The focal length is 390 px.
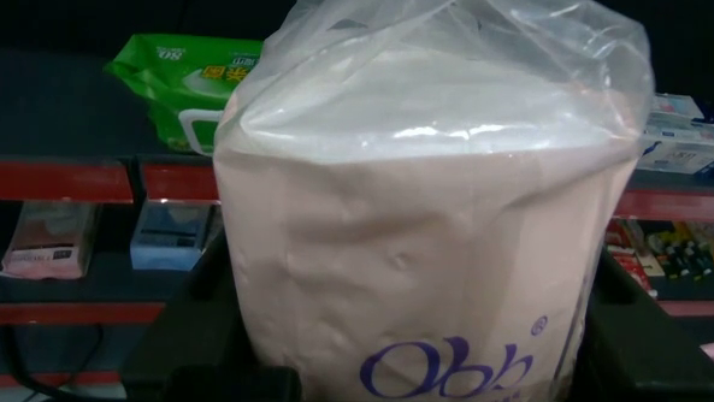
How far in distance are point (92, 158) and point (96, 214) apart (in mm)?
466

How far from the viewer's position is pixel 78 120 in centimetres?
37.7

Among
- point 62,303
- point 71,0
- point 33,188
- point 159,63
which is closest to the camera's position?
point 159,63

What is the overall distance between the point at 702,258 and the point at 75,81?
1227 mm

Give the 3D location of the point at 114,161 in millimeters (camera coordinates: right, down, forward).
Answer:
(-219, -35, 359)

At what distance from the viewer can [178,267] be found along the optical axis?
72.5cm

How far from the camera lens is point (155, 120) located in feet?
1.077

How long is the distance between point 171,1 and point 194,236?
40.0cm

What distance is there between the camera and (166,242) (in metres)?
0.715

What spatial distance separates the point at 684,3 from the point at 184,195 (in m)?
0.729

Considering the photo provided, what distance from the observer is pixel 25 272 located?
682mm

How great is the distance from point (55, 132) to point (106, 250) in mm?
433

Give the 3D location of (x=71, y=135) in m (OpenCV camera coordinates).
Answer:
(-0.264, -0.061, 0.367)

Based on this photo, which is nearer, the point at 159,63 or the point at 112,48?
the point at 159,63

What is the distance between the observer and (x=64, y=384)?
2.975 ft

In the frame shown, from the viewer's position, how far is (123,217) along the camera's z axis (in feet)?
2.496

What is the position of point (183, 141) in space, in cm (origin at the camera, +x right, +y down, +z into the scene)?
(-14.6, -5.0, 33.4)

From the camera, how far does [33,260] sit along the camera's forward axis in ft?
2.224

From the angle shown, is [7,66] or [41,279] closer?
[7,66]

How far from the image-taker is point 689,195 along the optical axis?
447 mm

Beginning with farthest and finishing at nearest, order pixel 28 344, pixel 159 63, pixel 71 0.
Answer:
pixel 28 344 > pixel 71 0 > pixel 159 63

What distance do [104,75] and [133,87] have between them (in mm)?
166

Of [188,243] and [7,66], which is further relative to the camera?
[188,243]
